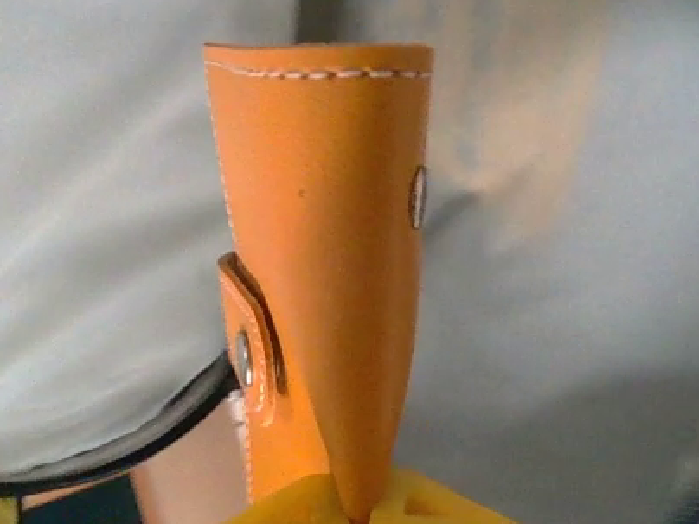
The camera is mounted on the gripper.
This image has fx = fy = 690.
From where this photo was taken, how far away is the orange wallet at 319,218? Tell me briefly.
The camera is 0.072 meters from the orange wallet at 319,218.

How far does pixel 404,498 lie from the point of view of this shot? Tell me briefly.
The camera is 0.081 meters from pixel 404,498.

Calculate the distance from pixel 326,125 to the orange wallet at 319,218. Tell me briefly.
My estimate is 0.010 meters.

What distance separates pixel 326,125 from the camera? Tell me briefly.
0.069 meters from the camera.

